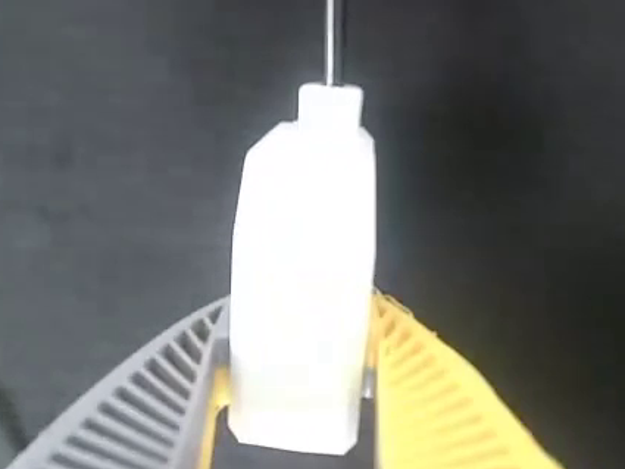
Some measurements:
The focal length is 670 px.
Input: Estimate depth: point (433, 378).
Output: Point (433, 378) sits about 0.107 metres away.
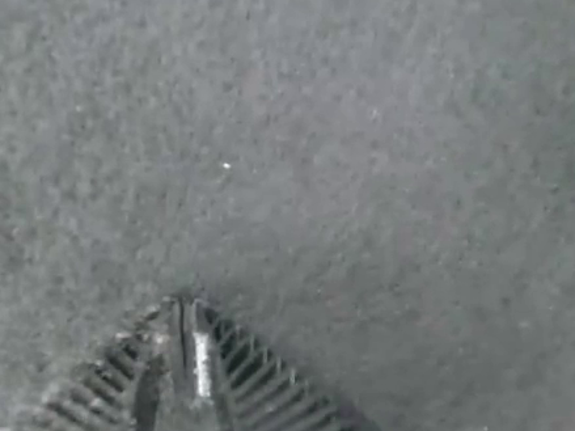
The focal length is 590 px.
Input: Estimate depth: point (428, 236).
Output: Point (428, 236) sits about 0.124 metres away.
